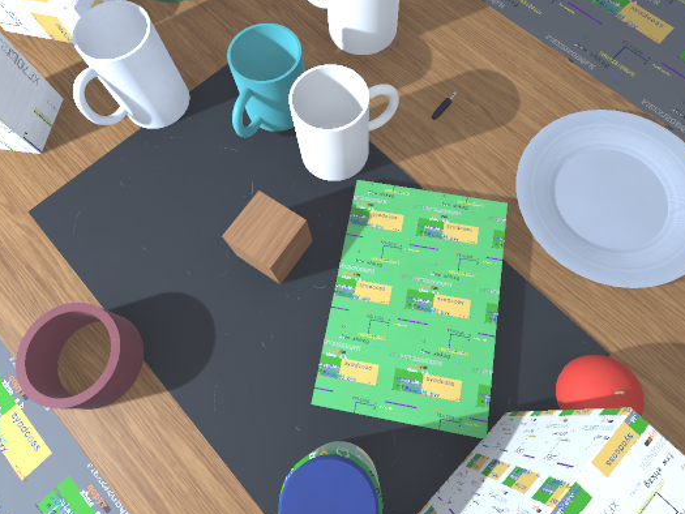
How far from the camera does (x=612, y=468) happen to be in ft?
0.740

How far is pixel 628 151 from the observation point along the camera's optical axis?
519 millimetres

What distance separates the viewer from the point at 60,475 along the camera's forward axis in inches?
49.75

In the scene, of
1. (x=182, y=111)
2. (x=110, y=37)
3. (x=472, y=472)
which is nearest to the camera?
(x=472, y=472)

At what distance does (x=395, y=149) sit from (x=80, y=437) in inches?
16.86

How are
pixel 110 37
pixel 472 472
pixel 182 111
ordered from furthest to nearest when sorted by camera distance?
1. pixel 182 111
2. pixel 110 37
3. pixel 472 472

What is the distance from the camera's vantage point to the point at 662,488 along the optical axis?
22.2 cm

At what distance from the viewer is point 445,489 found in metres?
0.406

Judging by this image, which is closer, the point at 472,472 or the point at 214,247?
the point at 472,472

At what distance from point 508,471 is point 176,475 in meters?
0.295

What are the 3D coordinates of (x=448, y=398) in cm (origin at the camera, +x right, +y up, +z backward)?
(9.5, -12.7, -43.3)

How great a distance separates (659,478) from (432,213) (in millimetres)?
309

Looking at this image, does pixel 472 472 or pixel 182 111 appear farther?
pixel 182 111

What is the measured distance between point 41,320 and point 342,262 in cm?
28.0

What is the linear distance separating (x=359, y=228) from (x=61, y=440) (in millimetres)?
1216

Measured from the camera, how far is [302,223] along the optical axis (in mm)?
450

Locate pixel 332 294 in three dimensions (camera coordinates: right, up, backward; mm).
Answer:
(-10, -37, -486)

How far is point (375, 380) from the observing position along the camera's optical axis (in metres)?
0.441

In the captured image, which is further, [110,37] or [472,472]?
[110,37]

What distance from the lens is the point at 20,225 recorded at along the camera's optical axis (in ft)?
1.734

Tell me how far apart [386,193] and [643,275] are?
265mm

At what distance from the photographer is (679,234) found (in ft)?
1.582

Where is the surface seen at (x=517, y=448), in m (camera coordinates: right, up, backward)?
(0.121, -0.132, -0.333)
